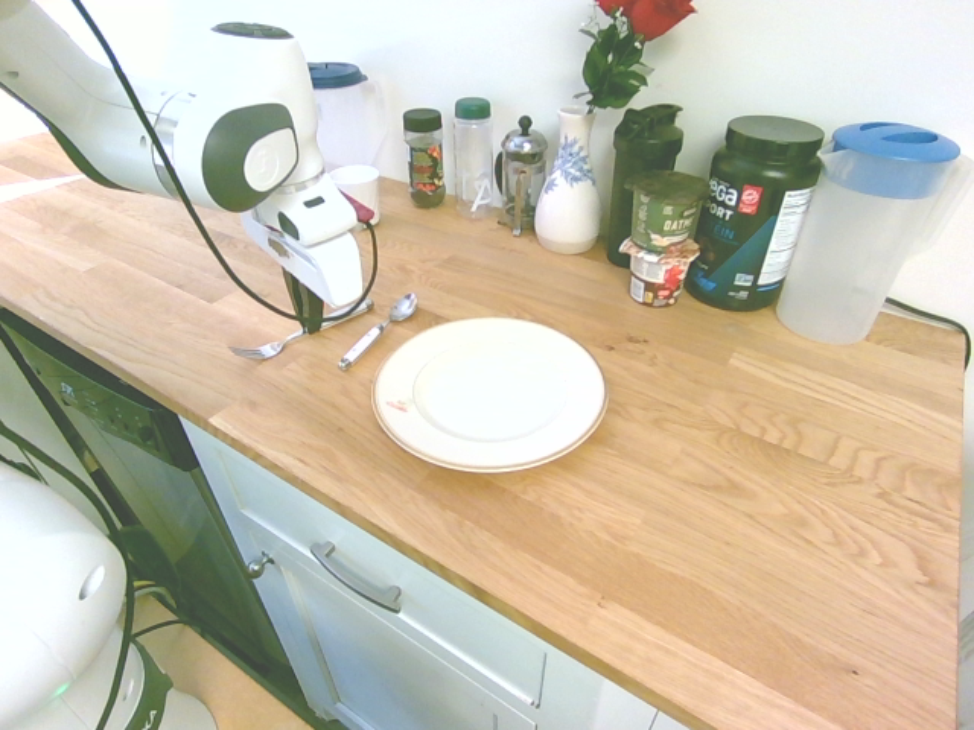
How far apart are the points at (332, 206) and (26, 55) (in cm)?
25.4
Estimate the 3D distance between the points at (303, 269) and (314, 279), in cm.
2.1
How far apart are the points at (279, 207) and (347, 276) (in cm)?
9.2
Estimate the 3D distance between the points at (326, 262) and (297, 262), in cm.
6.8
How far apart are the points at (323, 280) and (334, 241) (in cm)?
4.1
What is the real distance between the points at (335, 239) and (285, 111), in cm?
13.0
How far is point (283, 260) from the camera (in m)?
0.68
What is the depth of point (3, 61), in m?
0.40
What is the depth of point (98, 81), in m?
0.48
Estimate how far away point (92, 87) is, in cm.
47.6
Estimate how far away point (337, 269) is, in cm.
61.2
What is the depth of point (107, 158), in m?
0.49
